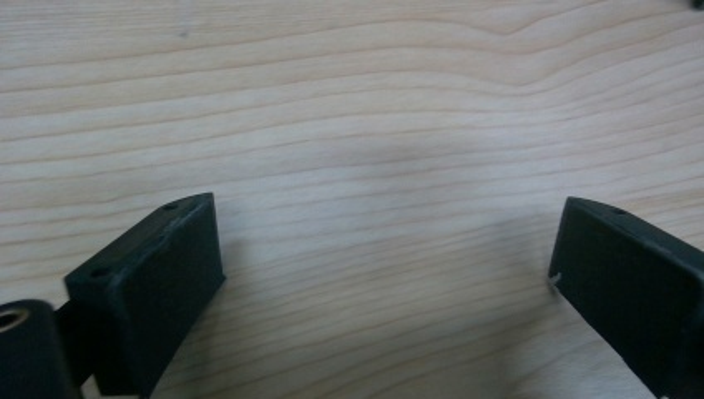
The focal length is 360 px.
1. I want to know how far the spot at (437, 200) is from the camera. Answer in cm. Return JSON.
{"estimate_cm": 10.7}
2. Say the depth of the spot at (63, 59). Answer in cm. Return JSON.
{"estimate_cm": 12.6}
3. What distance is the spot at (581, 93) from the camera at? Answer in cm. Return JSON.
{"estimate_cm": 12.5}
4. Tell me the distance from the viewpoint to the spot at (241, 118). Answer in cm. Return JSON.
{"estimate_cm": 11.7}
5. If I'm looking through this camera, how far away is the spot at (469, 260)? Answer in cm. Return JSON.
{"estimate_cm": 10.0}
